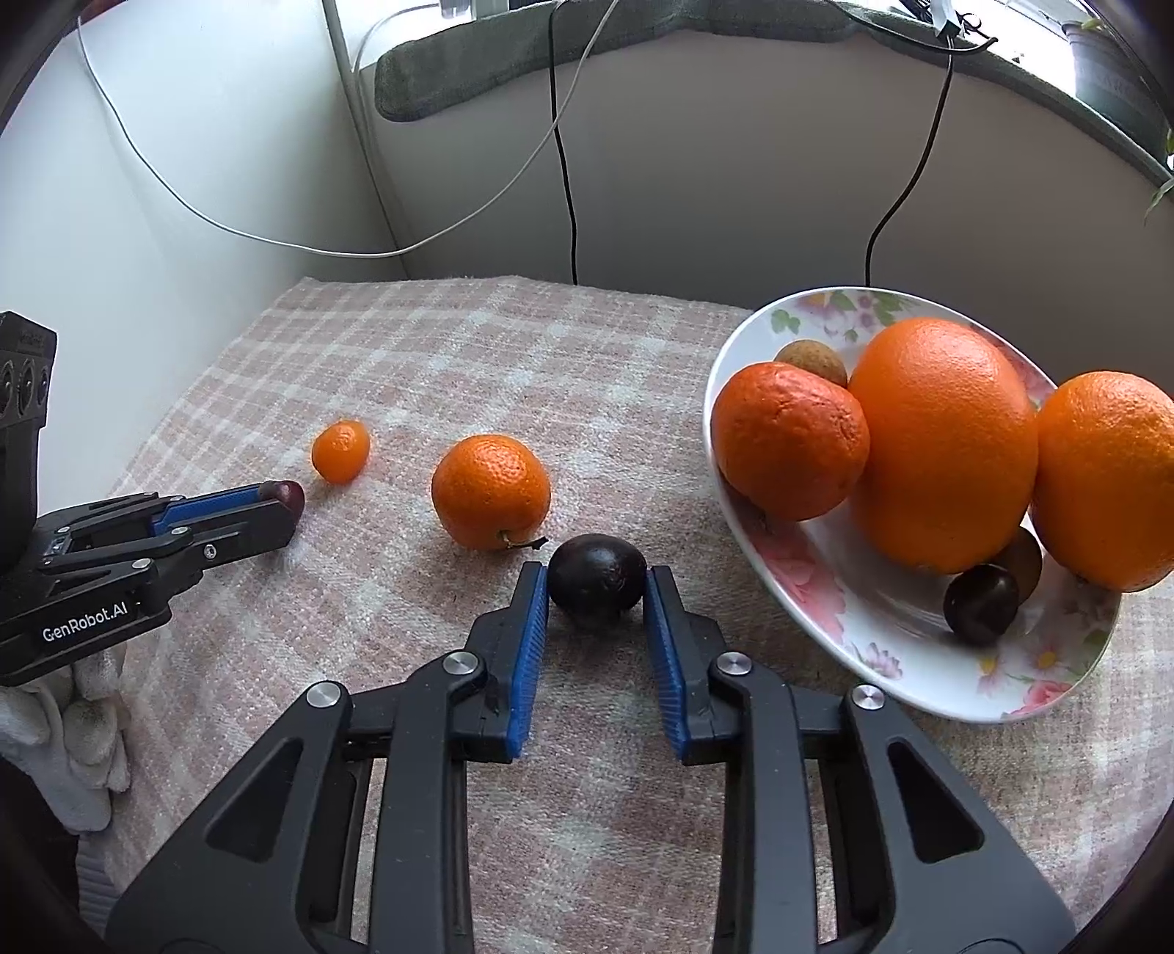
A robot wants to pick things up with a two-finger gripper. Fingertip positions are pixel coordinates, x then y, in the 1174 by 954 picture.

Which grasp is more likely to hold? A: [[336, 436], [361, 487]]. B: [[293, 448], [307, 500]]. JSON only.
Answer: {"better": "A", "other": "misses"}

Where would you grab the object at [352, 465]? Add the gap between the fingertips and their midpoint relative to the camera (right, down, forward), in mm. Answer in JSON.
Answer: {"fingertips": [[320, 498], [375, 423]], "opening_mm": 44, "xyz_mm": [-106, -2, 178]}

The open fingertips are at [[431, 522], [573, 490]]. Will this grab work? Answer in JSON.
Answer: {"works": true}

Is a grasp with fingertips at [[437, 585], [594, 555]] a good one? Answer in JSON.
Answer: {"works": false, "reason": "slips"}

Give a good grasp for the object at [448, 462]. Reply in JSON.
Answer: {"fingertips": [[418, 509], [598, 510]]}

